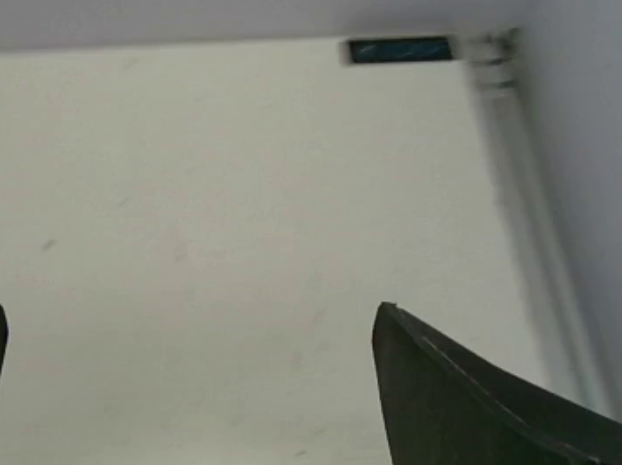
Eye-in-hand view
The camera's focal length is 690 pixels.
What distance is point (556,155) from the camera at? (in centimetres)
64.2 cm
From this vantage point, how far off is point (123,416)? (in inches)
19.8 in
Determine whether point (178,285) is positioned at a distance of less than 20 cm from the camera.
no
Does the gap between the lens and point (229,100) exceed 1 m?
no
